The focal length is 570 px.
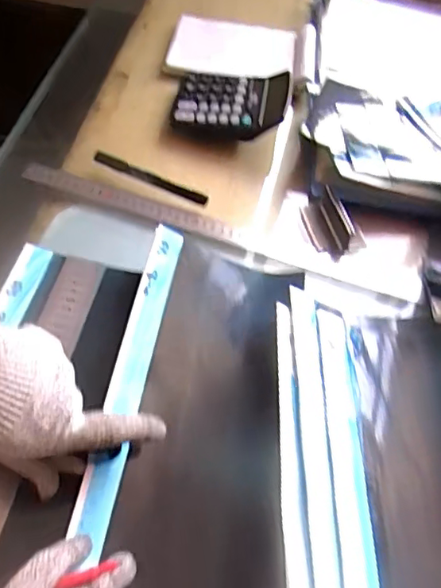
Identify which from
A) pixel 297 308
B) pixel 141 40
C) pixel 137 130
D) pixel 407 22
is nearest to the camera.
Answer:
pixel 297 308

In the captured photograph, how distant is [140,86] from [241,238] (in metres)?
0.281

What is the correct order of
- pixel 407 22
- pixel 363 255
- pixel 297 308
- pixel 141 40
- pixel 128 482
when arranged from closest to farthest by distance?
pixel 128 482
pixel 297 308
pixel 363 255
pixel 141 40
pixel 407 22

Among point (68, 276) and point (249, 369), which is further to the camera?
point (249, 369)

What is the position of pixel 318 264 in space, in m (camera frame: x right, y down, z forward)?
(0.100, -0.031, 0.591)

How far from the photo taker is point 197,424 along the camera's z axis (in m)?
0.895

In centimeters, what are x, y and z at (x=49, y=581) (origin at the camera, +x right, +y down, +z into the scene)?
(-10.4, 17.4, 34.9)

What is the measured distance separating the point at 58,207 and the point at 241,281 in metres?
0.208

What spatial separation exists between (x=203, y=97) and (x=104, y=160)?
162 mm

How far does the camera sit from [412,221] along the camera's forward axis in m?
0.640

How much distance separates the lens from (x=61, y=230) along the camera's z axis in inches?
22.50

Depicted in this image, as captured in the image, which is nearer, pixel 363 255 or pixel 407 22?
pixel 363 255

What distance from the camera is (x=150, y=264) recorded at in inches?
20.57

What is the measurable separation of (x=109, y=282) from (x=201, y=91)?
30.9cm

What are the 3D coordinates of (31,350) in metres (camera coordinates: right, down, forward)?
(-0.127, 0.038, 0.380)

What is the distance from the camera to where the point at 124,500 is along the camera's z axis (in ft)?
1.528

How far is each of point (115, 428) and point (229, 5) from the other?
0.678 meters

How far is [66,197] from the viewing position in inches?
23.48

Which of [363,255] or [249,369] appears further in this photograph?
[249,369]

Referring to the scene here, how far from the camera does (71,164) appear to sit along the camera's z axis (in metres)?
0.620

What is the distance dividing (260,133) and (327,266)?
7.59 inches

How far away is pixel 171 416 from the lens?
470 mm

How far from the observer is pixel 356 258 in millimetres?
604
